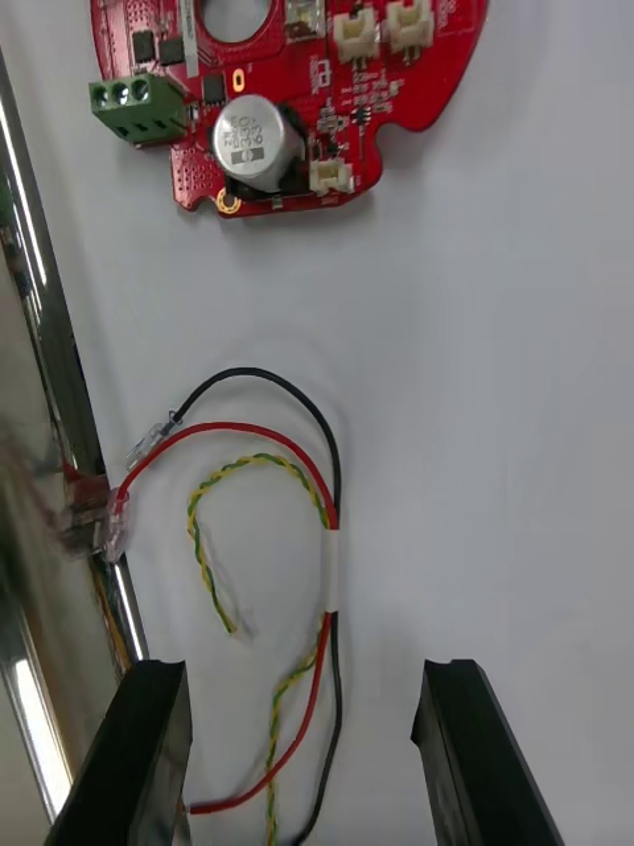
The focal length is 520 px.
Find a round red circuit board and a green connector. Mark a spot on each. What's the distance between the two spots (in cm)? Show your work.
Round red circuit board: at (330, 101), depth ≈ 11.2 cm
Green connector: at (144, 107), depth ≈ 11.1 cm
Offset across the image ≈ 4.0 cm
Depth offset = 11.2 - 11.1 = 0.1 cm
Distance = √(offset across the image² + depth offset²) = √(4.0² + 0.1²) = 4.0 cm
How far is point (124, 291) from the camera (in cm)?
13.7
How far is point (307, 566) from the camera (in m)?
0.148
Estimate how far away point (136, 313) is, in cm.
13.8
